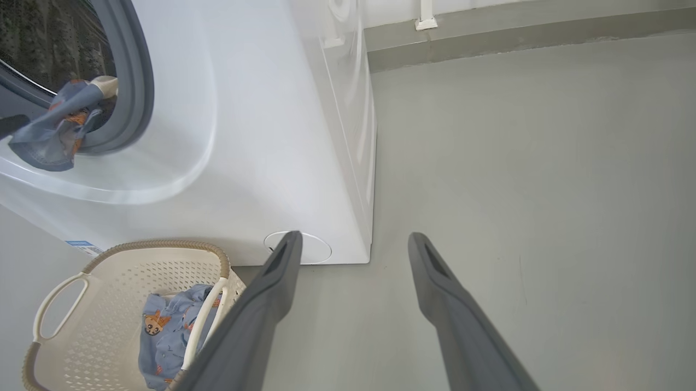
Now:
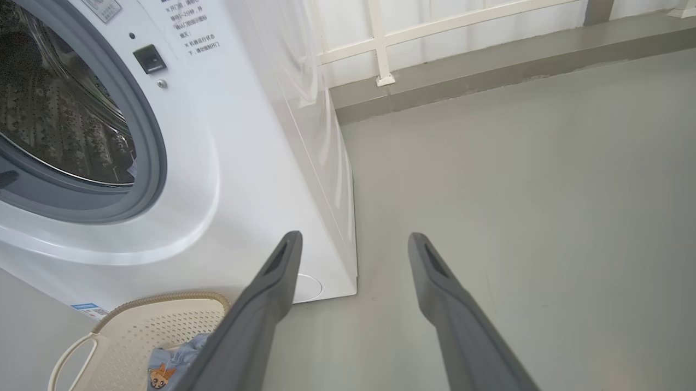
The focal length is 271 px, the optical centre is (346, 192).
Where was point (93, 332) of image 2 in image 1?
[84, 272]
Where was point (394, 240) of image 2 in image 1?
[416, 208]
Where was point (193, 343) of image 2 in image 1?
[190, 293]
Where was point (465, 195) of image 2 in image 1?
[504, 166]
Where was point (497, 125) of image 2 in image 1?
[552, 88]
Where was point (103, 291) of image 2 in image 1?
[95, 230]
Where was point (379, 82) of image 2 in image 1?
[418, 25]
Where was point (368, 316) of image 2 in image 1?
[379, 288]
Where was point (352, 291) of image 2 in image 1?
[365, 259]
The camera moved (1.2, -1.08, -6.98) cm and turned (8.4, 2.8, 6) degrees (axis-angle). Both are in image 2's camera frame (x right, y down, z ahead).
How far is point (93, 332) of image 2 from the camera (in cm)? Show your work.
Match in image 1: (84, 272)
Lens distortion: too large to triangulate
Estimated depth ≈ 43.0 cm
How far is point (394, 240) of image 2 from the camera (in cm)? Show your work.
Match in image 1: (416, 208)
Lens distortion: small
Corrected for the turn = (416, 208) rotated by (-8.4, -2.8, -6) degrees = (407, 241)
Shift in x = 407 − 394 = 13 px
Pixels from centre = 407 − 346 = 61 px
Depth = (focal length × move right − pixels from centre × move ahead) / shift = (271 × 1.2 − 61 × (-6.98)) / 13 = (325.2 − (-425.78)) / 13 = 750.98 / 13 = 57.8 cm
